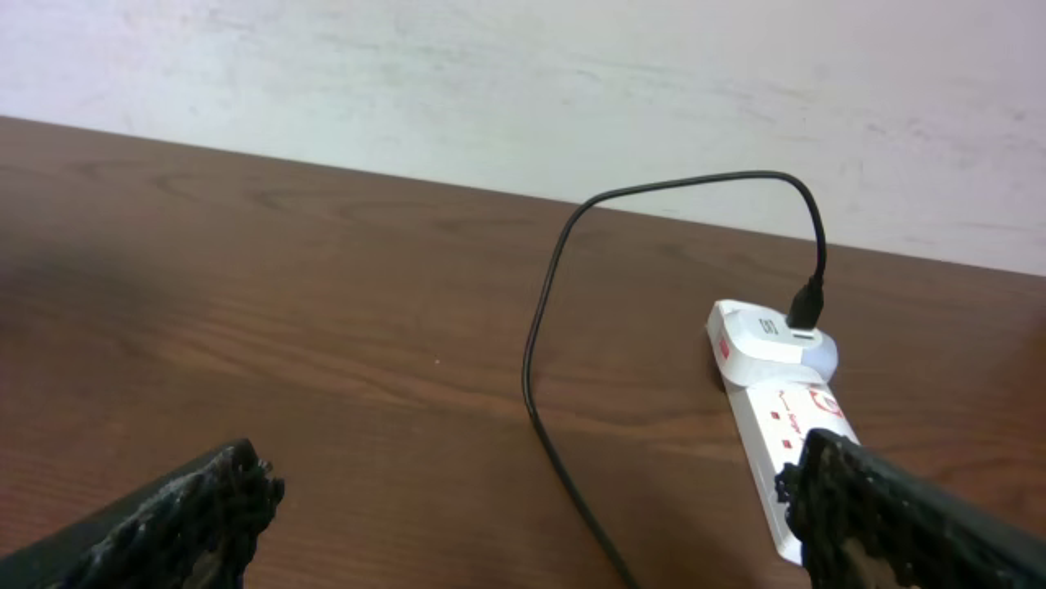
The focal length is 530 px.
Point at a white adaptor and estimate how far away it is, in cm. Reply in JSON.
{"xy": [775, 359], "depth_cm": 33.5}
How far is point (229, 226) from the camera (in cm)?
49.5
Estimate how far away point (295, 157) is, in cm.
63.7
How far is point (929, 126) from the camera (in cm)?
52.5
